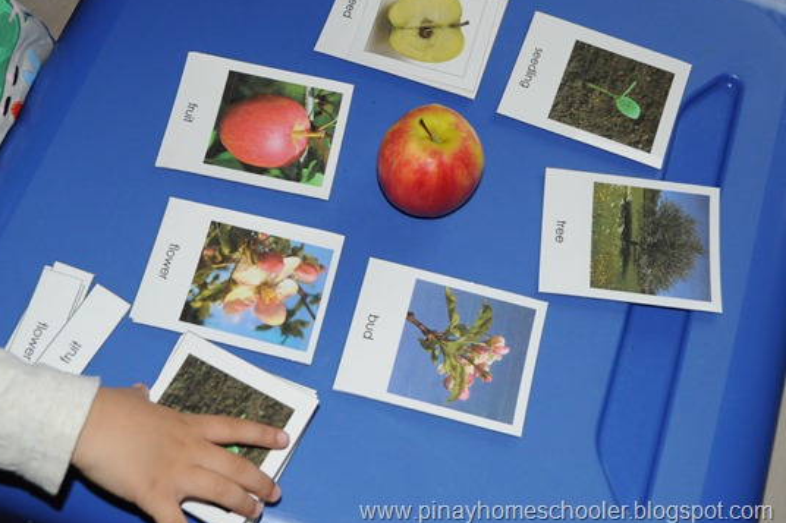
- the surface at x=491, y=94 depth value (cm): 90.4
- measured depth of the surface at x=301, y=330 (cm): 84.1
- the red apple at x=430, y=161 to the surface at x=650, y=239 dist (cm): 16.4
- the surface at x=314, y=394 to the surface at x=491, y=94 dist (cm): 24.3
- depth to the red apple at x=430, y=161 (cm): 82.6
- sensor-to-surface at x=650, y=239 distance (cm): 87.3
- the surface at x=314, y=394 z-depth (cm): 82.6
